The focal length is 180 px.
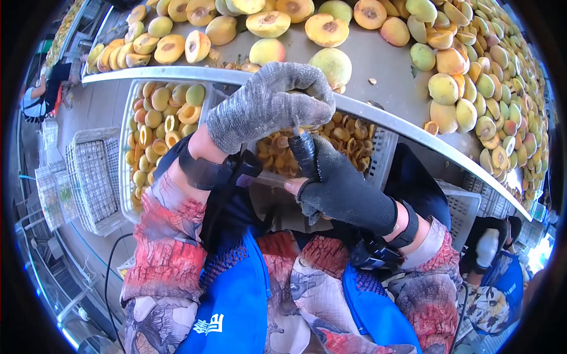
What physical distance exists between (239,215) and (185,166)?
0.569ft

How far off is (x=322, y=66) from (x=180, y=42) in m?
0.258

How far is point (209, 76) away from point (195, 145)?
122 mm

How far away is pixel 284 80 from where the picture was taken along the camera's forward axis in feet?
0.457

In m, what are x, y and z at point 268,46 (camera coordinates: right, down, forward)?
(-0.026, -0.180, 0.221)

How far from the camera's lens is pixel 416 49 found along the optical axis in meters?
0.205

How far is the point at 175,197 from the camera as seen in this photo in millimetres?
170

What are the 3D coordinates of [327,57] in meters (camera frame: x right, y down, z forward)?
(0.057, -0.155, 0.212)

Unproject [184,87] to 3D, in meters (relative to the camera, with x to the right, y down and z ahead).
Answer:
(-0.269, -0.218, 0.389)

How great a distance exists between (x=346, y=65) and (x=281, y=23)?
11.5cm

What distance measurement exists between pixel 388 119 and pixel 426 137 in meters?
0.075

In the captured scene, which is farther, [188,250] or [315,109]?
[188,250]

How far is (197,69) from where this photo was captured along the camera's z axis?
212mm

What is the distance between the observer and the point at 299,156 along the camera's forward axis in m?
0.185

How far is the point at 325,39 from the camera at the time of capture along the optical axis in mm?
205

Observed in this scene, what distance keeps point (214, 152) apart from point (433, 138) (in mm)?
299

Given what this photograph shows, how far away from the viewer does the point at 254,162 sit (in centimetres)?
22.0

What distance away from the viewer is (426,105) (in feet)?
0.798

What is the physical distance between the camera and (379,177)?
0.417 metres
